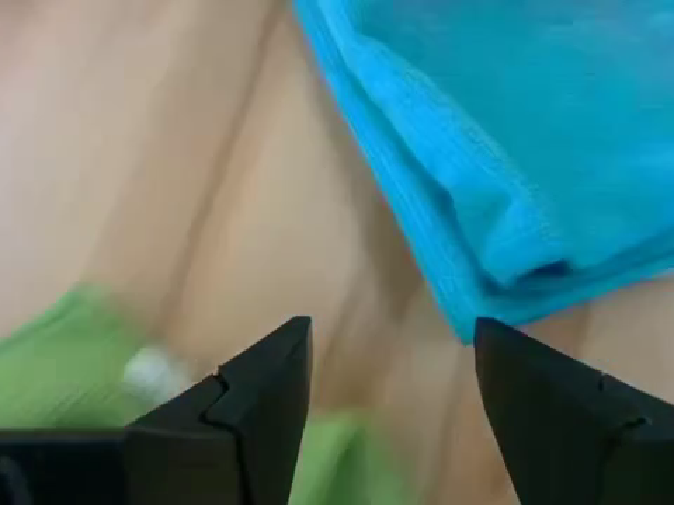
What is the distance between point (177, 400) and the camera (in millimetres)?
67

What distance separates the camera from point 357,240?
160 mm

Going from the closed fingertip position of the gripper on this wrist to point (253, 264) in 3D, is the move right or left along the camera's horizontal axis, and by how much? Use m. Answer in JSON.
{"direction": "left", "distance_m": 0.042}

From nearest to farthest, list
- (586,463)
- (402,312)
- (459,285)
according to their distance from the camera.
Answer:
(586,463) < (459,285) < (402,312)

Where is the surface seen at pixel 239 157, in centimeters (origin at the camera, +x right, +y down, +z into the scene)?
(-3.5, -3.4, 16.3)

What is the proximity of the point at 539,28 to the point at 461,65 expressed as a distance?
1.50 inches

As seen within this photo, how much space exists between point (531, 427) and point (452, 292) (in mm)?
61

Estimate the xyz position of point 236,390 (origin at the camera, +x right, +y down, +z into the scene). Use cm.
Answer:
(-1.5, 2.1, 6.9)

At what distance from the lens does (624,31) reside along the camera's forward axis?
0.18m

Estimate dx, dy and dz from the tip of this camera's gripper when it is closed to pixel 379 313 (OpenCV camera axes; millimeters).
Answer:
(1, 1, 48)

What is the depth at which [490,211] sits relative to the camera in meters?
0.13

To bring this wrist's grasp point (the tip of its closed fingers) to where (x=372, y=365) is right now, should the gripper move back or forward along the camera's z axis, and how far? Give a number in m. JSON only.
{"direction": "forward", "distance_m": 0.045}

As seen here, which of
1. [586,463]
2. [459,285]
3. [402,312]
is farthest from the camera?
[402,312]

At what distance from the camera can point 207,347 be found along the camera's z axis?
0.500ft

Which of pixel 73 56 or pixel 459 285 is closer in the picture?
pixel 459 285

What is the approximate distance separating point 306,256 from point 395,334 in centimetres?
4.1

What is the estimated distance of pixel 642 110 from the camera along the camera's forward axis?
6.67 inches

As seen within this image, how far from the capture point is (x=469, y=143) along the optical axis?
0.413 feet

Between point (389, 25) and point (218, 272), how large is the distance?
0.359ft

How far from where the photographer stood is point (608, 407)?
0.06 m

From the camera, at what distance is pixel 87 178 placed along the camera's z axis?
0.16m

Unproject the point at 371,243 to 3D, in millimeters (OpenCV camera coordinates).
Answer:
(12, -3, 160)

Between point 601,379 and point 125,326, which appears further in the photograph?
point 125,326

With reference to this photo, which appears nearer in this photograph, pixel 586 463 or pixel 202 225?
pixel 586 463

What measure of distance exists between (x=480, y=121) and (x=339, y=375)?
104 mm

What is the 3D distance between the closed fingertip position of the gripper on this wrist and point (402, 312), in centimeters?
4.9

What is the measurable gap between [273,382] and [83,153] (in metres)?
0.13
